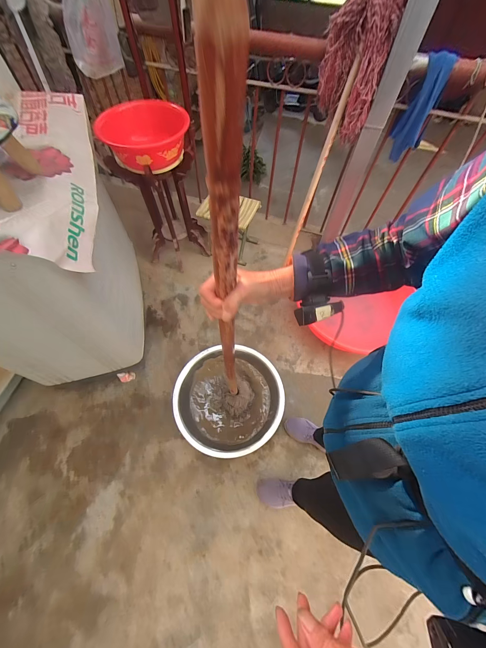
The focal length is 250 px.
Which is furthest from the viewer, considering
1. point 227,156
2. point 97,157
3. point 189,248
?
point 189,248

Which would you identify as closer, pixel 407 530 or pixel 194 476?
pixel 407 530

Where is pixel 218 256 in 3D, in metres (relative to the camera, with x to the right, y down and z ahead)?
(-0.027, -0.076, 0.284)

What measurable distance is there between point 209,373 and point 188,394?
137mm

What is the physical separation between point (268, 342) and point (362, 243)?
1.037m

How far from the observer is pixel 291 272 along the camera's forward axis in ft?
1.240

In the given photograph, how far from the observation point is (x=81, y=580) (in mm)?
902

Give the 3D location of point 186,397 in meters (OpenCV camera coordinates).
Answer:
(-0.259, 0.336, 1.159)

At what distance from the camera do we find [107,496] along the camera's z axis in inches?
40.27

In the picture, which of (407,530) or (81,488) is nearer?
(407,530)

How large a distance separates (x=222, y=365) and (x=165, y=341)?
1.170 ft

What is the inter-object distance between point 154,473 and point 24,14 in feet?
6.680

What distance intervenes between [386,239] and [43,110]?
1.115 metres

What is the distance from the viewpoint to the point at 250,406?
46.22 inches

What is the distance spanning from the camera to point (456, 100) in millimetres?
978

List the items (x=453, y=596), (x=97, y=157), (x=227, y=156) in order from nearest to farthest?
(x=227, y=156), (x=453, y=596), (x=97, y=157)

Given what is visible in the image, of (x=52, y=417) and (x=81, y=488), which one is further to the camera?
(x=52, y=417)

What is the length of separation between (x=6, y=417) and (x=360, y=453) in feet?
5.012

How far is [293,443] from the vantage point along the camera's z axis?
1.136 meters

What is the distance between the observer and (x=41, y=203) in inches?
23.60

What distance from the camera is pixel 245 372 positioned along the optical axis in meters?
1.232

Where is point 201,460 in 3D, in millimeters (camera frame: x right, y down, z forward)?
(-178, 586, 1087)

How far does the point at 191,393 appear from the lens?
1.179 meters
